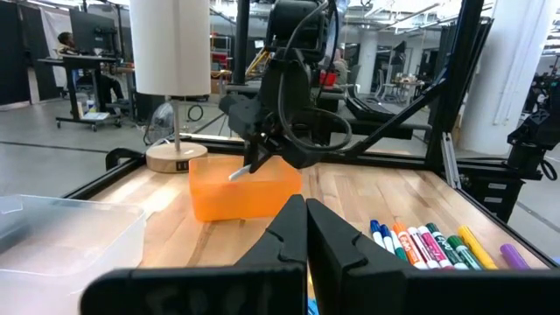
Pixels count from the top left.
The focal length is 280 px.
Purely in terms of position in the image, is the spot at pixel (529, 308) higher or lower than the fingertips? The spot at pixel (529, 308) is lower in the image.
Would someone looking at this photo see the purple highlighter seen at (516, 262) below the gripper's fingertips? Yes.
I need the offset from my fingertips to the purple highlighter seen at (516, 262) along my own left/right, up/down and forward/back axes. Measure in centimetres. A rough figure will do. Travel 27 cm right, 18 cm down and 18 cm forward.
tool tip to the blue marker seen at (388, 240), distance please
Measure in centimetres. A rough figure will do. The gap is 30 cm.
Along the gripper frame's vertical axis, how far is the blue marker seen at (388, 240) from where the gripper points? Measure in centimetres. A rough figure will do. The up/down offset of the blue marker seen at (388, 240) from the tool axis, in gripper coordinates, is 17 cm down.
